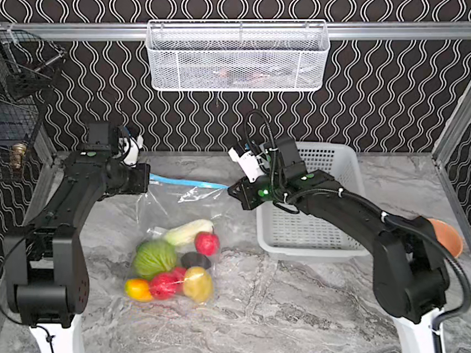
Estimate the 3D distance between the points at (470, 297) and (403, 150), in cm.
83.6
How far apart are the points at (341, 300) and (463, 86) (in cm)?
66.2
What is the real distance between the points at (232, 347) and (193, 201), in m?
0.340
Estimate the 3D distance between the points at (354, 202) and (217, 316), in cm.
42.3
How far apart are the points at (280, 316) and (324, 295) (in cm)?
11.7
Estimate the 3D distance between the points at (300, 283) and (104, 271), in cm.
46.7
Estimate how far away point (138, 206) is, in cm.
96.5
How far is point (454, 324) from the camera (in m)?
0.904
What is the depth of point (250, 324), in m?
0.906
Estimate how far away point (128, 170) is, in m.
0.860
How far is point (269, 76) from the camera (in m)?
0.913
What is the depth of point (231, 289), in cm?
95.6
